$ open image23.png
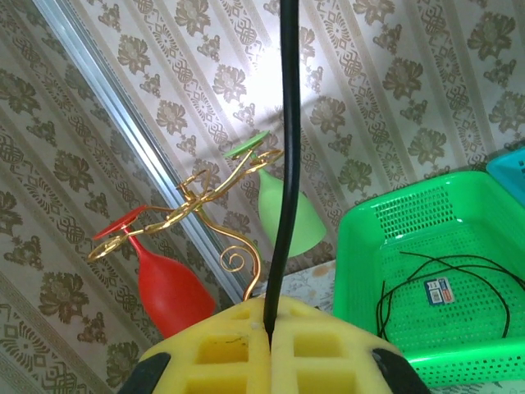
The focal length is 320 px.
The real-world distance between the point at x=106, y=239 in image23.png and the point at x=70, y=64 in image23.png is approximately 0.334 meters.
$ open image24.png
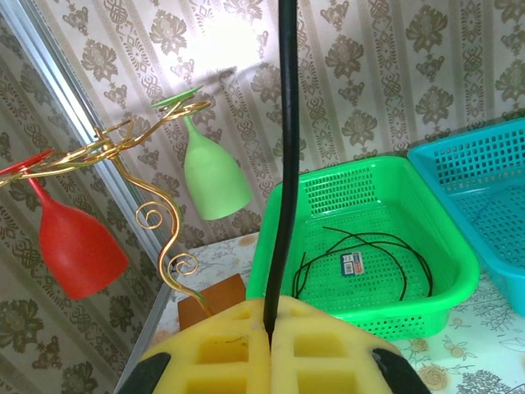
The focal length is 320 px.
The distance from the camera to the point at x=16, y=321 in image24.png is 0.408 meters.
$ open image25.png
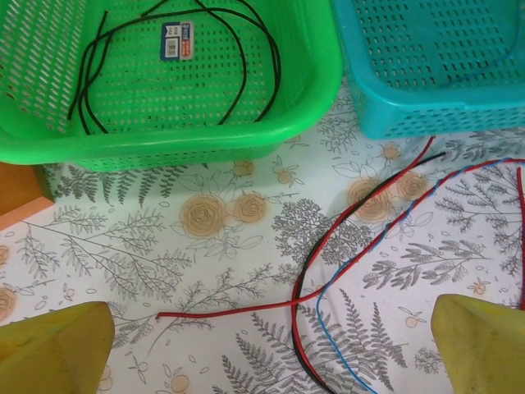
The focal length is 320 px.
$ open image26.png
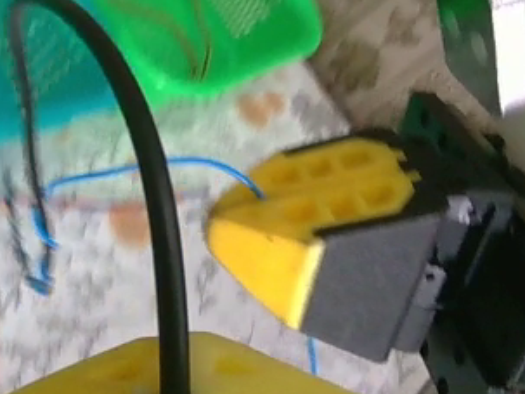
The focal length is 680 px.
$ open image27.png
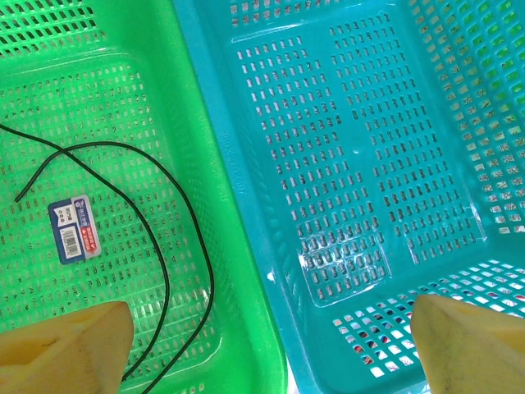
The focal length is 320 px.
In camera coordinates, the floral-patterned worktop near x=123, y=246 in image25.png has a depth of 0.268 meters.
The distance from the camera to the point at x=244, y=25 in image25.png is 0.351 meters.
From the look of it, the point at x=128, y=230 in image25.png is 0.273 meters from the camera.
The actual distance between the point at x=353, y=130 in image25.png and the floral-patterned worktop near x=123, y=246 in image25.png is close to 0.234 meters.
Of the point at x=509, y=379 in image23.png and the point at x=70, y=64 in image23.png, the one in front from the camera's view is the point at x=509, y=379 in image23.png.
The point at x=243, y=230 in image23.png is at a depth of 0.735 meters.
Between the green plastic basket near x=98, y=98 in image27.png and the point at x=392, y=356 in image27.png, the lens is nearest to the point at x=392, y=356 in image27.png.
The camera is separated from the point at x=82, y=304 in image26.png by 0.476 meters.
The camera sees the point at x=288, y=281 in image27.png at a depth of 0.197 meters.
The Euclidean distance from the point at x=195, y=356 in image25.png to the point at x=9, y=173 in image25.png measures 0.221 meters.
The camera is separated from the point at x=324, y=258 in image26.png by 0.200 meters.
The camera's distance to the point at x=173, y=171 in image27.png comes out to 0.288 meters.
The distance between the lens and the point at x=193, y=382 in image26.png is 0.079 meters.
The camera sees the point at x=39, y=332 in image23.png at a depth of 0.373 meters.
